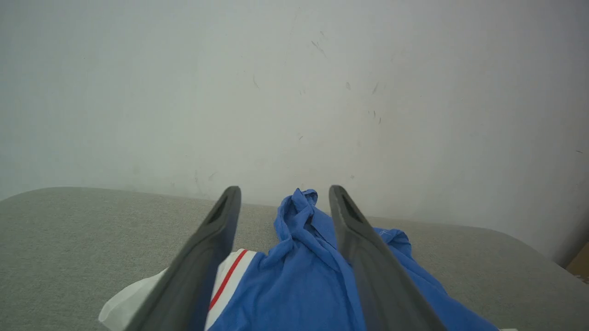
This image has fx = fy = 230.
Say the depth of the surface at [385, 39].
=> 481 millimetres.
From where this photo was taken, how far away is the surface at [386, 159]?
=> 578 millimetres.
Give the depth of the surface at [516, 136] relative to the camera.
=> 575 millimetres.
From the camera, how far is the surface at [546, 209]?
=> 666 millimetres.
